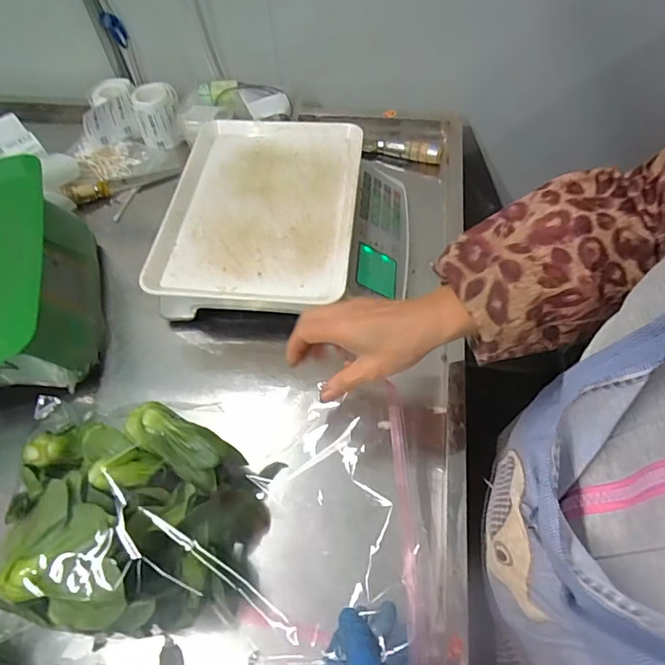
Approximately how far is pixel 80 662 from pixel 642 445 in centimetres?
44.5

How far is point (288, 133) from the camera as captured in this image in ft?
1.951

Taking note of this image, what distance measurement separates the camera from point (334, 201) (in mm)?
537

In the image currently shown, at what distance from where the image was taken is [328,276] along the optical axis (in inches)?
19.20

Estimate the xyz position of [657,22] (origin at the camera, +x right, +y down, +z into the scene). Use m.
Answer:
(0.406, -0.388, 0.595)

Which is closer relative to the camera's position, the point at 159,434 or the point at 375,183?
the point at 159,434

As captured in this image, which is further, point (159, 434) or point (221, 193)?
point (221, 193)

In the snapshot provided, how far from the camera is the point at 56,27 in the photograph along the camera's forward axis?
0.679 meters

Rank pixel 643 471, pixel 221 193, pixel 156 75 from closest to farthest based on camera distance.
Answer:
pixel 643 471
pixel 221 193
pixel 156 75

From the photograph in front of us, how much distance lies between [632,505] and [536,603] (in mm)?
141

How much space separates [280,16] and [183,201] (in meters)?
0.245

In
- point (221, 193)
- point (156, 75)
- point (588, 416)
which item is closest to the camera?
point (588, 416)

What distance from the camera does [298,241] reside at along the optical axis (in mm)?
513

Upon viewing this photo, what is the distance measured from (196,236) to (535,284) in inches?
13.79

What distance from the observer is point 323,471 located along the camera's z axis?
1.365 ft

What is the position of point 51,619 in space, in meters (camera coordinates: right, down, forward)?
(-0.209, 0.214, 0.353)

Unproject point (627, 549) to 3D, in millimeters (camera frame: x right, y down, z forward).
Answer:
(132, 96, 212)

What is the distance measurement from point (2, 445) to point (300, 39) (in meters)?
0.581

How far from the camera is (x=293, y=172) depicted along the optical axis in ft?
1.872

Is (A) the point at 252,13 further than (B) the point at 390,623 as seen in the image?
Yes

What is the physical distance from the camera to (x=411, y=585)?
1.159ft

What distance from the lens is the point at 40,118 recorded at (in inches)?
29.10

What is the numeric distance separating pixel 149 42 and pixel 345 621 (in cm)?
73.5
